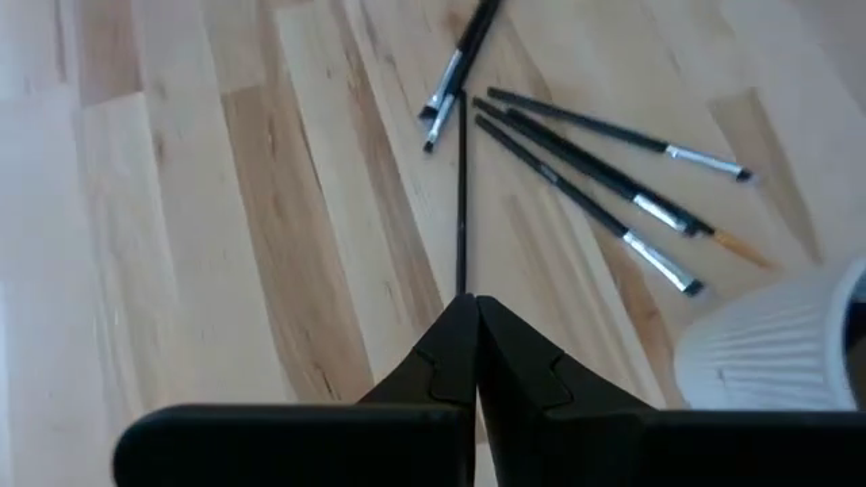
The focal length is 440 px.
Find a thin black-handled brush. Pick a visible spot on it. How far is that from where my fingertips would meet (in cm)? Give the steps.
Where the fingertips would meet: pixel (476, 323), depth ≈ 11.0 cm
Thin black-handled brush: pixel (690, 286), depth ≈ 22.2 cm
Forward = object depth − fingertip depth = 22.2 − 11.0 = 11.2 cm
Right of the fingertips ≈ 12.0 cm
Down from the fingertips ≈ 0.1 cm
Straight-line distance = √(forward² + right² + down²) = √(11.2² + 12.0² + 0.1²) = 16.4 cm
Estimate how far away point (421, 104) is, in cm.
25.5
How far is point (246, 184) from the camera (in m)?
0.24
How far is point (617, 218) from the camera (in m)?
0.23
